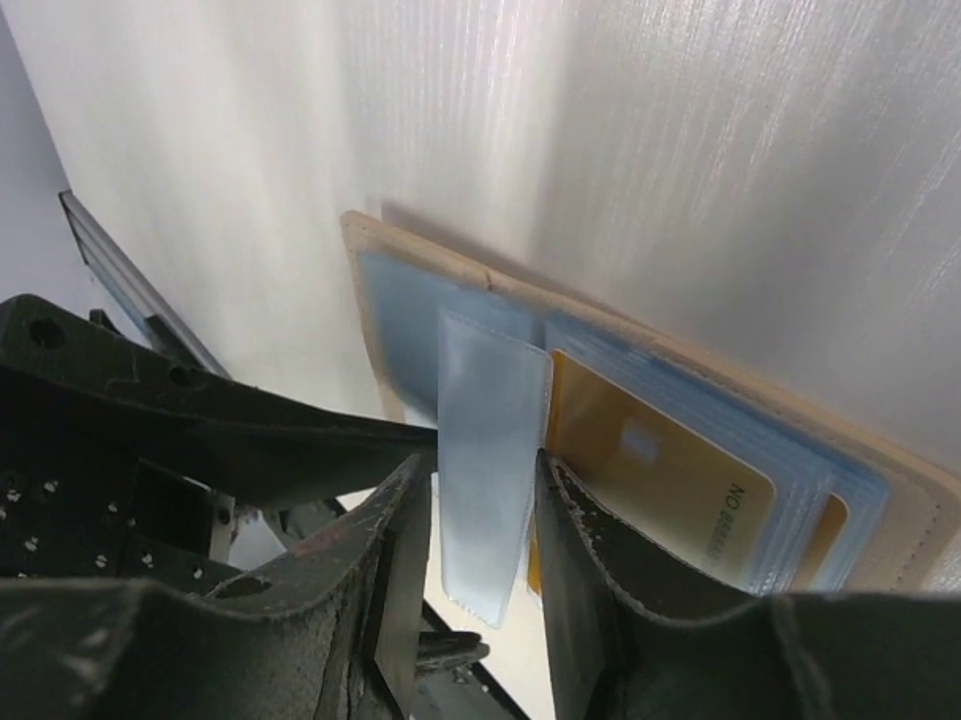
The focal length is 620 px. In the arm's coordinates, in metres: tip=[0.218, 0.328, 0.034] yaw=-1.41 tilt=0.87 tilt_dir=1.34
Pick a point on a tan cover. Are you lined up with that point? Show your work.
Tan cover: pixel (930, 501)
Spot straight below the gripper: (524, 444)
Offset right in the image: about 0.080 m
Offset up in the image: about 0.032 m (measured parallel to the ground, though from here the point appears below the landing spot)
Image right, in the arm's axes = (cos(yaw), sin(yaw)) = (cos(-1.41), sin(-1.41)) = (0.160, -0.987)
Image up, in the arm's axes = (-sin(yaw), cos(yaw)) = (0.987, 0.160)
Move = offset right * image right + offset up * image up = 0.080 * (0.160, -0.987) + 0.032 * (0.987, 0.160) = (0.044, -0.074) m
Target = tip + move = (0.218, 0.328) + (0.044, -0.074) = (0.262, 0.254) m
Distance to move = sqrt(0.044^2 + (-0.074)^2) = 0.086 m
Lined up (within 0.02 m)? 0.086 >= 0.02, so no
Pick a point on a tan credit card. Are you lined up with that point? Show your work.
Tan credit card: pixel (666, 480)
Spot straight below the gripper: (524, 444)
Offset right in the image: about 0.040 m
Offset up in the image: about 0.013 m (measured parallel to the ground, though from here the point appears below the landing spot)
Image right, in the arm's axes = (cos(yaw), sin(yaw)) = (cos(-1.41), sin(-1.41)) = (0.160, -0.987)
Image up, in the arm's axes = (-sin(yaw), cos(yaw)) = (0.987, 0.160)
Move = offset right * image right + offset up * image up = 0.040 * (0.160, -0.987) + 0.013 * (0.987, 0.160) = (0.019, -0.037) m
Target = tip + move = (0.218, 0.328) + (0.019, -0.037) = (0.237, 0.291) m
Distance to move = sqrt(0.019^2 + (-0.037)^2) = 0.042 m
Lined up (within 0.02 m)? 0.042 >= 0.02, so no
